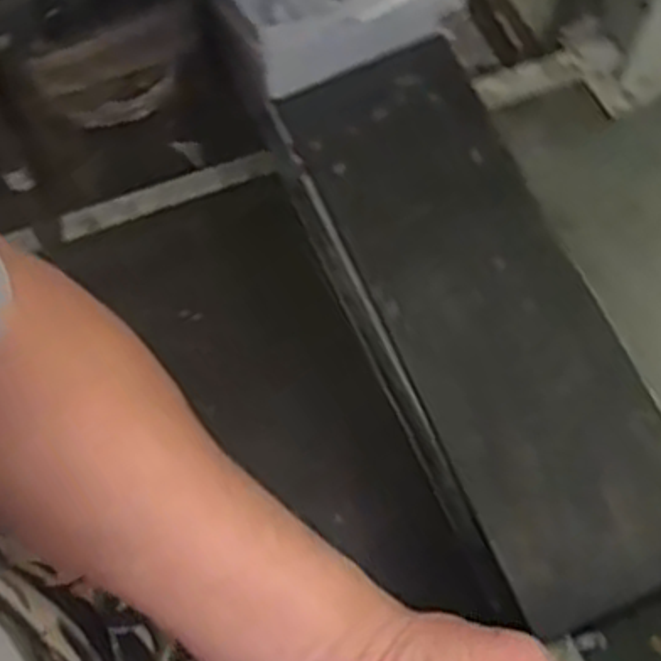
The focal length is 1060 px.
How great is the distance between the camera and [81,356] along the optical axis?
1.384ft

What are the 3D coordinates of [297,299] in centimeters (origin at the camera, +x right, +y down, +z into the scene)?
(-4.9, -4.9, 160.9)

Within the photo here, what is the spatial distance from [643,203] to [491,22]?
43.9 cm

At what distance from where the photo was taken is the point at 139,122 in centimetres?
166.5

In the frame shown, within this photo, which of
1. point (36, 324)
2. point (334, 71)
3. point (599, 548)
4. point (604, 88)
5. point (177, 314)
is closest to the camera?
point (36, 324)

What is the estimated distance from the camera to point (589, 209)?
183.5 centimetres

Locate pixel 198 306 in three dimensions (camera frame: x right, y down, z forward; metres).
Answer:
(-0.198, -0.039, 1.611)

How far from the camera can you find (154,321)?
1608mm

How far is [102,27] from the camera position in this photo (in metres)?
1.496

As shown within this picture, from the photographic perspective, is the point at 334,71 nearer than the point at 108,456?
No

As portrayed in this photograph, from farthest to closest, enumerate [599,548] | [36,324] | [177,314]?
[177,314] > [599,548] > [36,324]

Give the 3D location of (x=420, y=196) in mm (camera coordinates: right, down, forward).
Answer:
(116, -173, 1350)

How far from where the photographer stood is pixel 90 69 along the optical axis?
1.548m

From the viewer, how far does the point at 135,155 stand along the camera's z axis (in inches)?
67.37

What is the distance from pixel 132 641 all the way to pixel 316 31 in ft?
2.953

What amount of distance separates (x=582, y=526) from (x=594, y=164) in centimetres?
82.2

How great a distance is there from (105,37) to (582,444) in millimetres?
871

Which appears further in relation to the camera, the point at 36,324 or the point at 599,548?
the point at 599,548

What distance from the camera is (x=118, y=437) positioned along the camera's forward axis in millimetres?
425

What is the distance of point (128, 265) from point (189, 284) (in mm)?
95

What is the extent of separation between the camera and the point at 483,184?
52.93 inches

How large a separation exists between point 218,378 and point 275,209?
0.882ft
